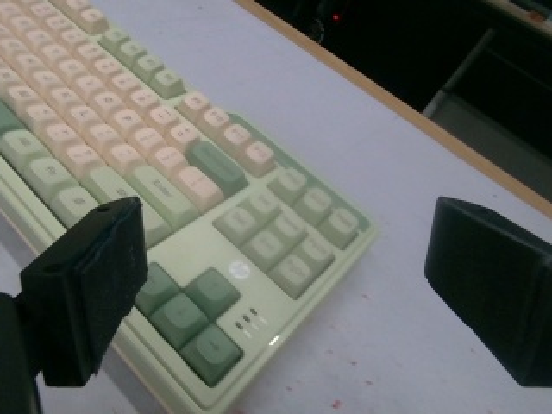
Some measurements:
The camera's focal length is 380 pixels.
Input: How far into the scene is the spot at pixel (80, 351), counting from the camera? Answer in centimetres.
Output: Maybe 6.5 centimetres.
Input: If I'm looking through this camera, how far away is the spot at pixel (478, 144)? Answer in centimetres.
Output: I'd say 156.9 centimetres.
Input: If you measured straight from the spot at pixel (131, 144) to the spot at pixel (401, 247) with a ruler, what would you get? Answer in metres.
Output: My estimate is 0.200 metres.
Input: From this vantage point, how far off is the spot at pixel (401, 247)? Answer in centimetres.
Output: The camera is 28.2 centimetres from the spot at pixel (401, 247).
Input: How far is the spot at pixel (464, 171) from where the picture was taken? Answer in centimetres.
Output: Roughly 40.2 centimetres.
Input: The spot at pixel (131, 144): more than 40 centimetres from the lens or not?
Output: no
